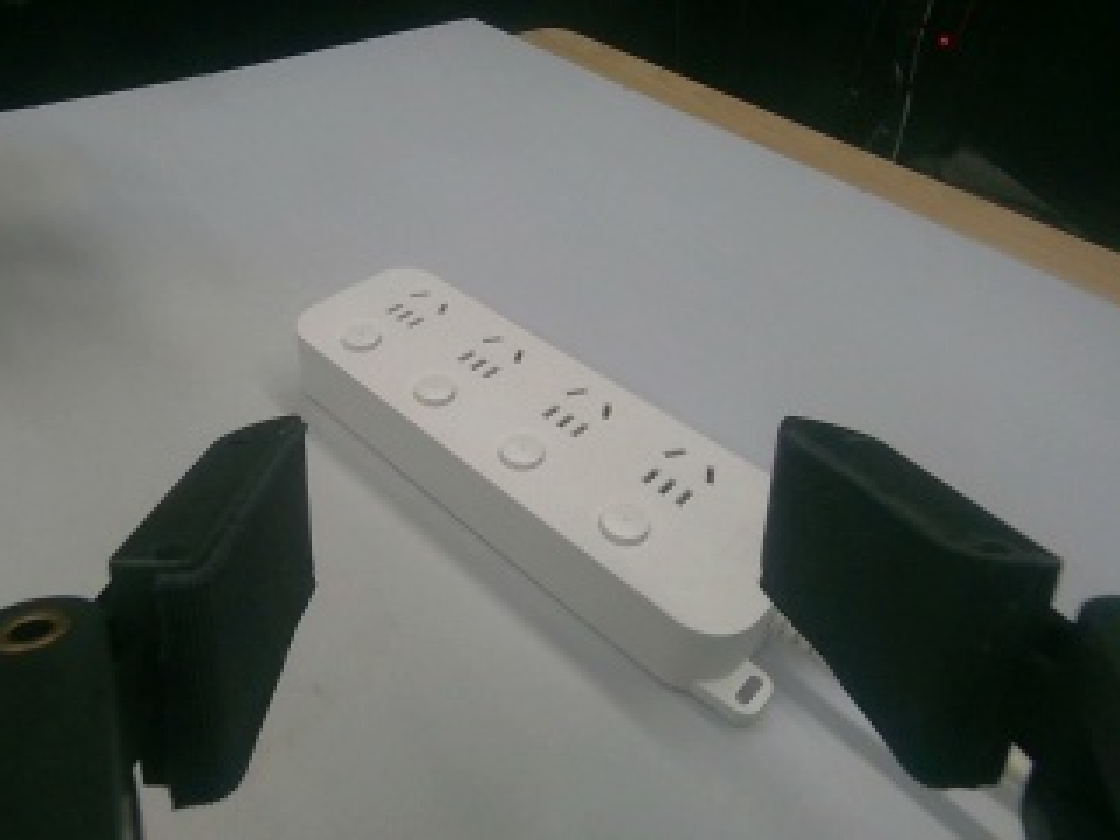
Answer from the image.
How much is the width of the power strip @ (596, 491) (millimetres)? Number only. 71
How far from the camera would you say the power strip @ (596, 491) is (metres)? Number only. 0.239
